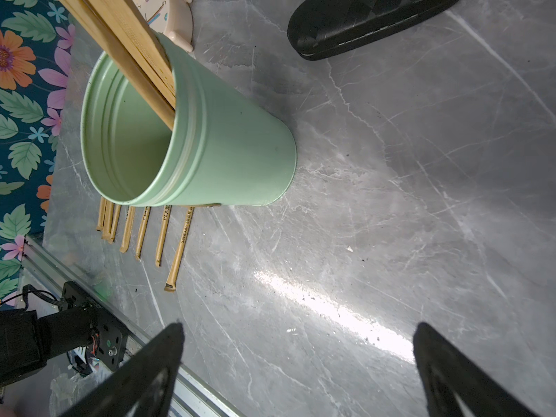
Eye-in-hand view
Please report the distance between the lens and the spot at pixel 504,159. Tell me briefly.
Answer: Its depth is about 18.0 centimetres.
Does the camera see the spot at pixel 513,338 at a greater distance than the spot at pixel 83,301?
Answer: nope
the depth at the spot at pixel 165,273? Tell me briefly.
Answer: 37.0 centimetres from the camera.
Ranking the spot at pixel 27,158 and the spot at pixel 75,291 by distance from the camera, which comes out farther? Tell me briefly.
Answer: the spot at pixel 27,158
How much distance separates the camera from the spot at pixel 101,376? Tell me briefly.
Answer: 43.8 centimetres from the camera.
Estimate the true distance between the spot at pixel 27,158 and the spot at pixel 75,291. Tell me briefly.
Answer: Just about 32.4 centimetres.
